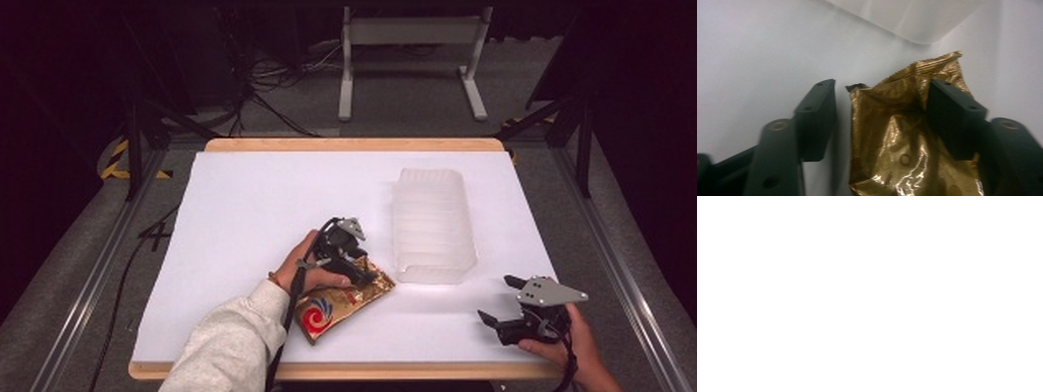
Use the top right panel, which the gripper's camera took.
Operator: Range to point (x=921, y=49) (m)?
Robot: I'd say 0.140 meters.
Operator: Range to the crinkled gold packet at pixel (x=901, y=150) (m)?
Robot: I'd say 0.086 meters.
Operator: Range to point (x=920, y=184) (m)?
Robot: I'd say 0.081 meters.
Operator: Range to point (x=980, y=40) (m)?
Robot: I'd say 0.160 meters.
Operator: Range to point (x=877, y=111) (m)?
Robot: I'd say 0.084 meters.
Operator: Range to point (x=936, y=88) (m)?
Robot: I'd say 0.085 meters.
